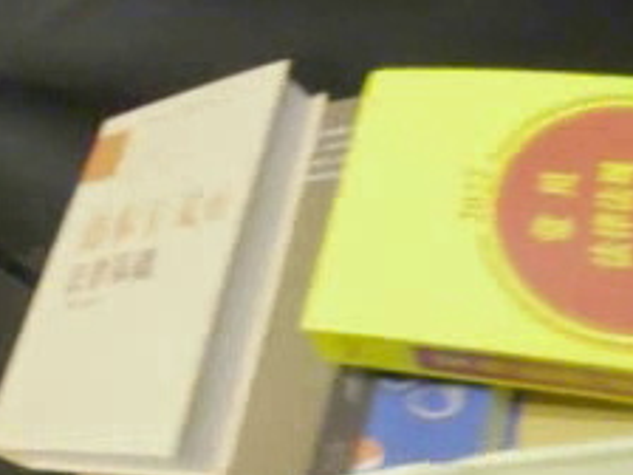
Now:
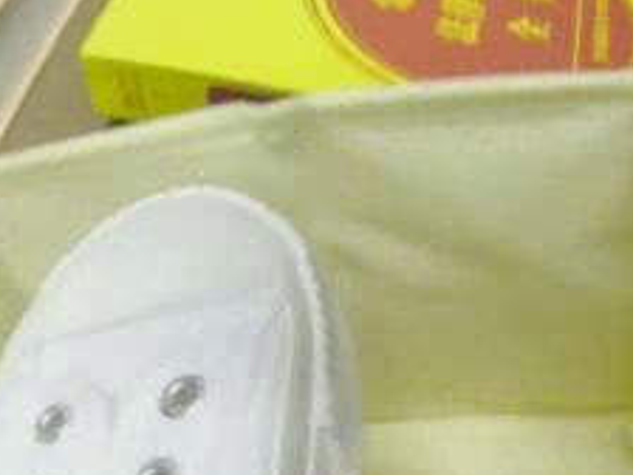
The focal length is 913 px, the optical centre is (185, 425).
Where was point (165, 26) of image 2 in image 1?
[368, 297]
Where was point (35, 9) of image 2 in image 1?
[257, 241]
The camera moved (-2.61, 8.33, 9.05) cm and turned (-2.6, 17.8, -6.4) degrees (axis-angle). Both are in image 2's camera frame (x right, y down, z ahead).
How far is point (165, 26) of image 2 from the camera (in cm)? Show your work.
Match in image 1: (368, 297)
Lens distortion: too large to triangulate
Estimated depth: about 30.5 cm
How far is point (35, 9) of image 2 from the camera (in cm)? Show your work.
Match in image 1: (257, 241)
Lens distortion: too large to triangulate
Estimated depth: about 35.3 cm
